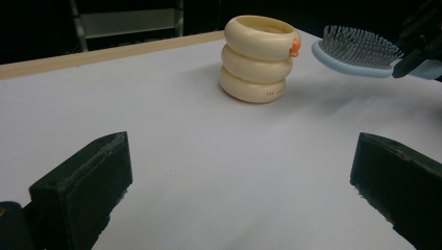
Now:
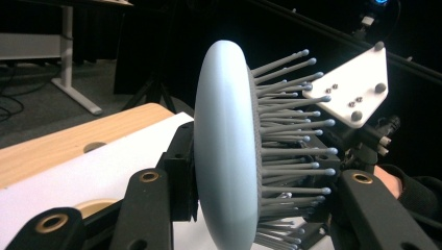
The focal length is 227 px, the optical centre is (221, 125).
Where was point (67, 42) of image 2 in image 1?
[179, 12]
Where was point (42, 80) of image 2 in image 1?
hidden
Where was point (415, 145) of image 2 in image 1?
out of view
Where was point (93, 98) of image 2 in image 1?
hidden
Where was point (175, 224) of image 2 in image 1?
[298, 75]
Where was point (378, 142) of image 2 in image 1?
moved
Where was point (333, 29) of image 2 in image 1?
out of view
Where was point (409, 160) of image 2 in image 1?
out of view
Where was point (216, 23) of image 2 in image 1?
out of view
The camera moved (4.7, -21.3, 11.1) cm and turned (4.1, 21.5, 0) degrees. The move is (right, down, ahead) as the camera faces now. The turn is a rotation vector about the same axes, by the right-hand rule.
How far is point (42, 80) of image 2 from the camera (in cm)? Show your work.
Same point in image 1: hidden, so can't triangulate
Depth by eye ≈ 161.5 cm
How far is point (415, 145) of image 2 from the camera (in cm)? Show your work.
Same point in image 1: out of view, so can't triangulate
Depth by eye ≈ 102.5 cm
